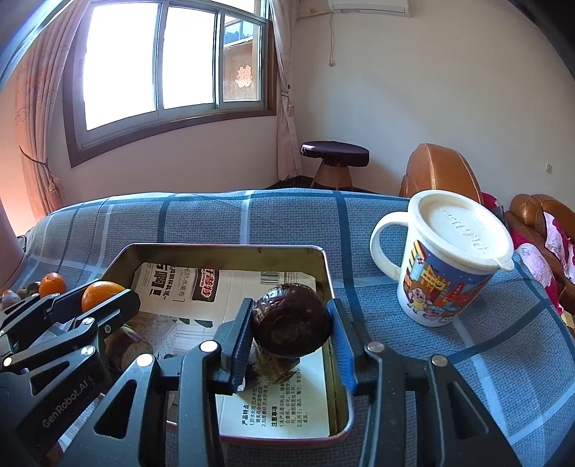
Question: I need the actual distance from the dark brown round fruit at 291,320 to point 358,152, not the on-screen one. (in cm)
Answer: 180.8 cm

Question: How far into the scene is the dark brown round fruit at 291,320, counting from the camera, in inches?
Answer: 3.9 in

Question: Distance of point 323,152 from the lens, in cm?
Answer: 164.8 cm

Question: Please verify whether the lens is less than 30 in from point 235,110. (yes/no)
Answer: No

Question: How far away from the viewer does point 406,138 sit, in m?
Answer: 1.738 m

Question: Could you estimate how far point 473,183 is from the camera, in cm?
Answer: 74.3 cm

